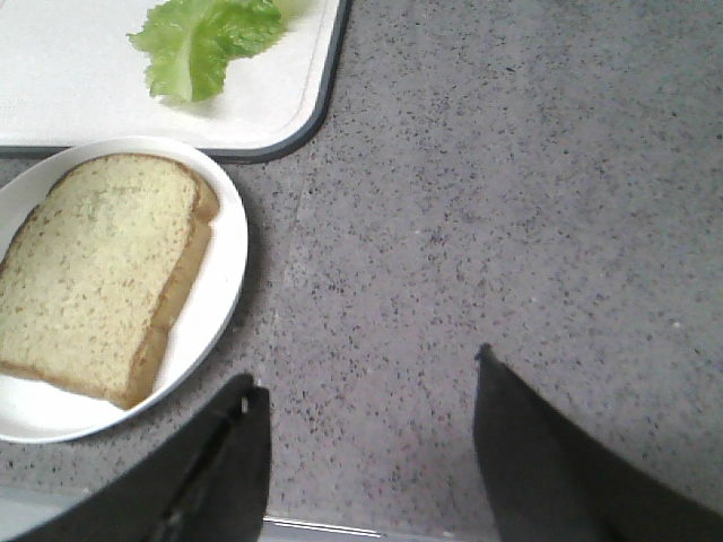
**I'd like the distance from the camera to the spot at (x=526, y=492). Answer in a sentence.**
The z-distance from the camera to the spot at (x=526, y=492) is 85 mm.

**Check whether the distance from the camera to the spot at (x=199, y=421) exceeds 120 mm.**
no

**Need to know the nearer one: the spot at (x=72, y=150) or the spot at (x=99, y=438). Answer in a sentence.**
Out of the spot at (x=72, y=150) and the spot at (x=99, y=438), closest to the camera is the spot at (x=99, y=438).

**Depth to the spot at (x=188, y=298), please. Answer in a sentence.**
In camera coordinates, the spot at (x=188, y=298) has a depth of 305 mm.

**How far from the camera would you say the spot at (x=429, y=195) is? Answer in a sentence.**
From where the picture was taken, the spot at (x=429, y=195) is about 324 mm away.

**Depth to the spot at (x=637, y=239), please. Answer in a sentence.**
The scene depth at the spot at (x=637, y=239) is 291 mm.

